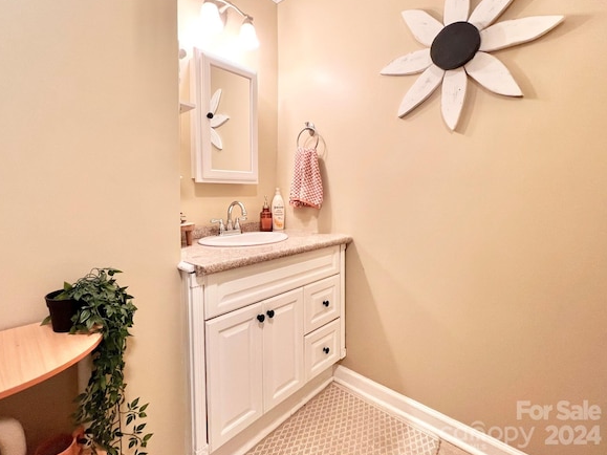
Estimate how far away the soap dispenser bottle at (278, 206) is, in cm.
190.2
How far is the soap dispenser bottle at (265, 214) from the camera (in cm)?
190.0
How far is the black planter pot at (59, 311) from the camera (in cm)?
70.9
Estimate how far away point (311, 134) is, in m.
1.805
